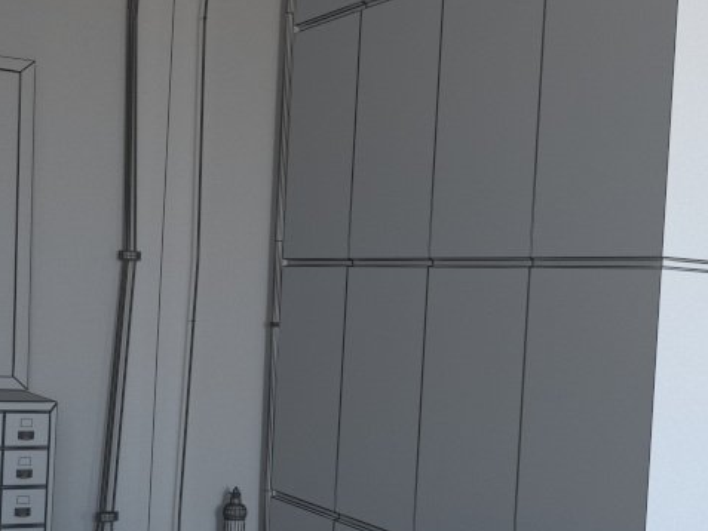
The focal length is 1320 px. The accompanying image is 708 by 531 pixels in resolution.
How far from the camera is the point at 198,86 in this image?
6245 mm

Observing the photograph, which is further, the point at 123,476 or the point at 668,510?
the point at 123,476

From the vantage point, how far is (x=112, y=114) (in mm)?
6056

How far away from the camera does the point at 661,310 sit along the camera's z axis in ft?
9.49

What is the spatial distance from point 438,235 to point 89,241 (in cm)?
266

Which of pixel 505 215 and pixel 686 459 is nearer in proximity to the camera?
pixel 686 459

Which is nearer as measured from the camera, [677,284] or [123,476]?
[677,284]

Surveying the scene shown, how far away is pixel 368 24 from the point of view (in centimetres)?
422

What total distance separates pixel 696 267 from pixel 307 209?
184cm

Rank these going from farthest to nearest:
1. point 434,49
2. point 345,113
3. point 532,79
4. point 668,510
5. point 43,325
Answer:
point 43,325
point 345,113
point 434,49
point 532,79
point 668,510

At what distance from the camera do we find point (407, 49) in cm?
398

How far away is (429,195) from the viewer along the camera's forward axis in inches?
150

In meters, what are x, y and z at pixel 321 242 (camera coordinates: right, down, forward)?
(-0.11, -0.08, 4.43)

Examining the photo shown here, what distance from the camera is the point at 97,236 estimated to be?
6.02 m

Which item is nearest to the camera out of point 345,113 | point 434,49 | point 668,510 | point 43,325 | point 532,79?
point 668,510

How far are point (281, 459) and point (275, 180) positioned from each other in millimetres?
2115

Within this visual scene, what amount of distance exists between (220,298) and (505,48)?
3.05 m

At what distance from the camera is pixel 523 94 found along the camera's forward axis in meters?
3.42

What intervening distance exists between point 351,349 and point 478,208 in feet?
2.70

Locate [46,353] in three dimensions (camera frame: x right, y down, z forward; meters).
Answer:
(-1.35, 0.39, 5.92)

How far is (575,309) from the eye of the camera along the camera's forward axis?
3.16m

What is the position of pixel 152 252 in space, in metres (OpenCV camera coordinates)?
(-0.92, -0.05, 6.14)

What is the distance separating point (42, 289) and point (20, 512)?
1.12 meters
